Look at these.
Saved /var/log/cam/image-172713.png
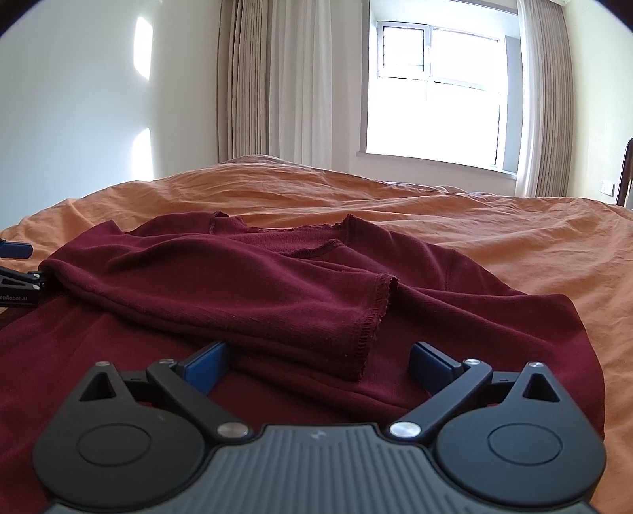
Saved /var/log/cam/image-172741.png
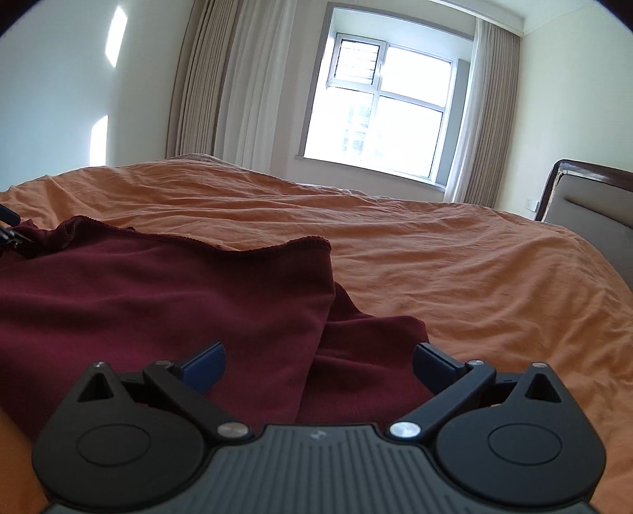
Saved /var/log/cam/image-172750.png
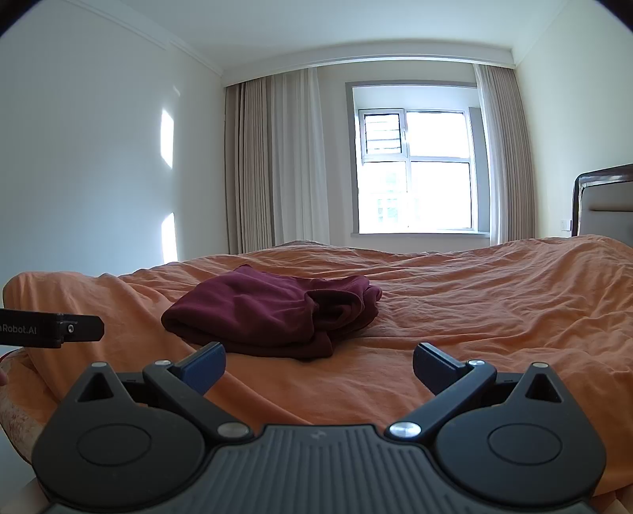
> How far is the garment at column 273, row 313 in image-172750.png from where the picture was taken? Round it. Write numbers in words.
Fourteen inches.
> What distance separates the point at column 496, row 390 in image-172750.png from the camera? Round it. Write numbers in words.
Three inches.
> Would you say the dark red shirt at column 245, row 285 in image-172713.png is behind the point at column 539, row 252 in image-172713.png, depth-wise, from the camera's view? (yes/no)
No.
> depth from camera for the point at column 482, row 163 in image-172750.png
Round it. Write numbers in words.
One hundred nineteen inches.
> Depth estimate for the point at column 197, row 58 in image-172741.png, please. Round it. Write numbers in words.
Eighty-six inches.
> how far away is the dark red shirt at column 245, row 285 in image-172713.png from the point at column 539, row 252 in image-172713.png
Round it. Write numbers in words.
Fifteen inches.
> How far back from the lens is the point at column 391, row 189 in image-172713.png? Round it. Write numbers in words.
Twenty-one inches.
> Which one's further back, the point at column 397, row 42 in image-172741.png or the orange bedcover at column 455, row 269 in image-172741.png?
The point at column 397, row 42 in image-172741.png.
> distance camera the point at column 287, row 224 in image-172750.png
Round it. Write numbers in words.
One hundred twenty-two inches.
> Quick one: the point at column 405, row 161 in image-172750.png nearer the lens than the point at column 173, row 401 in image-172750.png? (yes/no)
No.
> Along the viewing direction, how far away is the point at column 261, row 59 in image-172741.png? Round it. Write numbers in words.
Eighty-seven inches.
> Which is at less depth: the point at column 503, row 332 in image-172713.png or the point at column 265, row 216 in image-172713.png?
The point at column 503, row 332 in image-172713.png.
